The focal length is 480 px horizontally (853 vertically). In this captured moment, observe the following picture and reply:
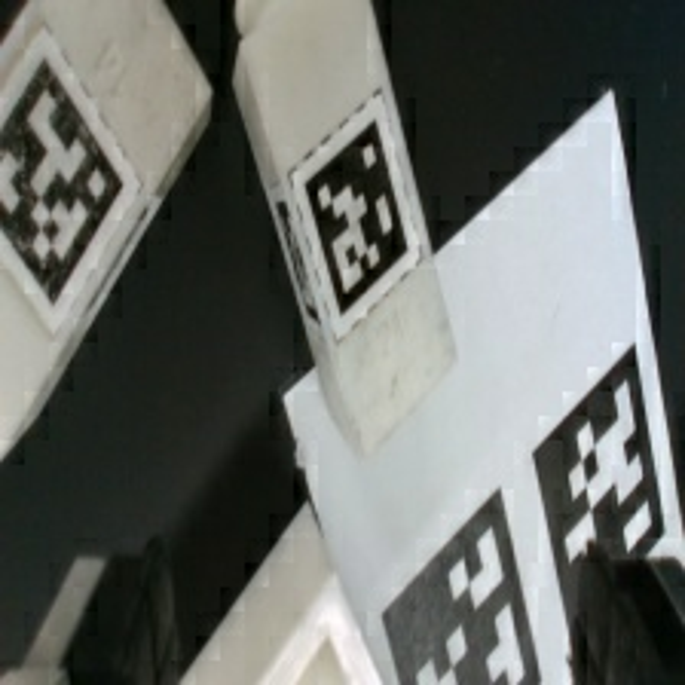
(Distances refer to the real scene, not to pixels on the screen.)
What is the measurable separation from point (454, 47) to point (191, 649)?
0.129 metres

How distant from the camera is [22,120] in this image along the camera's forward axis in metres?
0.094

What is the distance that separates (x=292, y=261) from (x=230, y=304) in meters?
0.020

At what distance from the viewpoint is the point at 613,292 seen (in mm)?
175

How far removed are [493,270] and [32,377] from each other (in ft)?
0.425

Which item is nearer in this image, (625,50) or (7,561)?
(7,561)

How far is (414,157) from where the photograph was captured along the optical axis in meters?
0.149

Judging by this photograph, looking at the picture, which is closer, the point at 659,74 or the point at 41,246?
the point at 41,246

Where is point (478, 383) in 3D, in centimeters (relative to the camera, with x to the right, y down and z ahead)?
(4.4, 0.9, 16.1)

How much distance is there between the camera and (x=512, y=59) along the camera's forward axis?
0.516 ft

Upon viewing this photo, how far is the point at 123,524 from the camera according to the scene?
13.2 cm

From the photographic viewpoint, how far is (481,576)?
0.547 feet

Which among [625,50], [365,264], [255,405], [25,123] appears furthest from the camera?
[625,50]

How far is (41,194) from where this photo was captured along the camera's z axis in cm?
9.6

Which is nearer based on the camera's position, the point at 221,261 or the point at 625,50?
the point at 221,261

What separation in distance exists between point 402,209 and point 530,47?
2.81 inches

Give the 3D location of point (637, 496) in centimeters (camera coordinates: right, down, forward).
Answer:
(11.1, 3.4, 18.5)

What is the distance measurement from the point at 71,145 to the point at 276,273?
2.21 inches

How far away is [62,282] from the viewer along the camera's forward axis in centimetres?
9.8

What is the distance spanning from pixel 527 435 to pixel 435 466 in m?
0.035

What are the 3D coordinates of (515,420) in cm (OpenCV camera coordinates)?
(5.8, 1.6, 16.7)

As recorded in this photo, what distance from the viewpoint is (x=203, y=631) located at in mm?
140

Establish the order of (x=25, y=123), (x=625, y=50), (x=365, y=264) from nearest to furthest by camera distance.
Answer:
(x=25, y=123) < (x=365, y=264) < (x=625, y=50)
